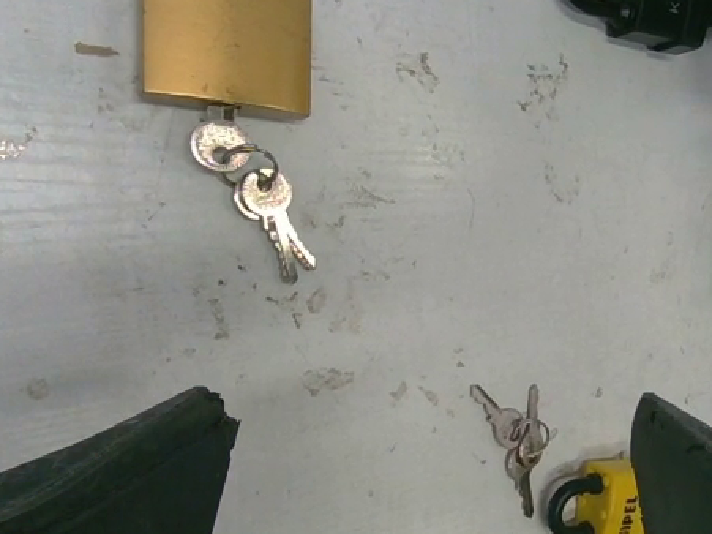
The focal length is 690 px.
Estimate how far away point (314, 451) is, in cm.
27.6
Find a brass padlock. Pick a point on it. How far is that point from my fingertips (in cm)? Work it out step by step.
Where the fingertips would meet: at (424, 403), depth ≈ 14.9 cm
Brass padlock: at (226, 16), depth ≈ 22.6 cm
Ahead = object depth − fingertip depth = 22.6 − 14.9 = 7.7 cm
Right of the fingertips ≈ -6.8 cm
Down from the fingertips ≈ -12.0 cm
Total distance = √(ahead² + right² + down²) = √(7.7² + (-6.8)² + (-12.0)²) = 15.8 cm
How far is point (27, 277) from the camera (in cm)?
21.3
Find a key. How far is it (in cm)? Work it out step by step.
Location: (262, 195)
Edge pixels: (251, 173), (308, 269)
Size in the image = √((308 − 251)² + (269 − 173)²) = 112 px
Physical size ≈ 4.1 cm
Depth = focal length × physical size ÷ size in the image = 690 × 4.1 ÷ 112 = 25.3 cm
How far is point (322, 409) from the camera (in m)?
0.276
